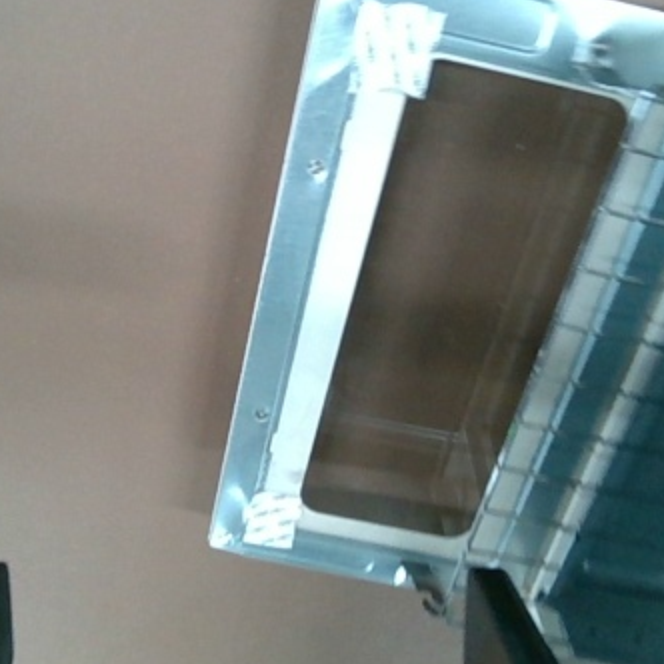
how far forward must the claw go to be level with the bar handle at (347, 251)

About 181 mm.

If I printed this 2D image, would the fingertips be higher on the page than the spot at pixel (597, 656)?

Yes.

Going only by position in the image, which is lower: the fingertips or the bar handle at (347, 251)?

In the image, the fingertips appear lower than the bar handle at (347, 251).

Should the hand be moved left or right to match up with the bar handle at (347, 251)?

Confirmed: right.

